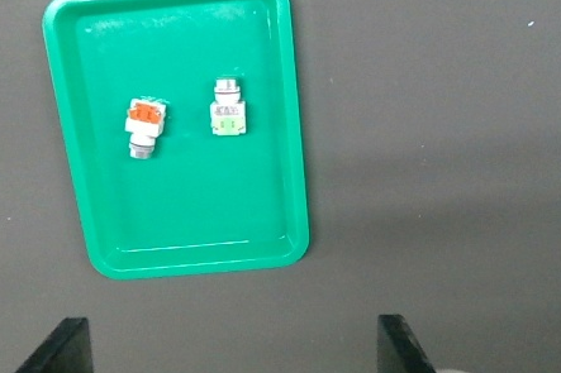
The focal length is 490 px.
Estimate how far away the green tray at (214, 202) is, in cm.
54.8
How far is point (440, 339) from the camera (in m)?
0.637
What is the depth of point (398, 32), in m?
0.543
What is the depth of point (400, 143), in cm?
57.4
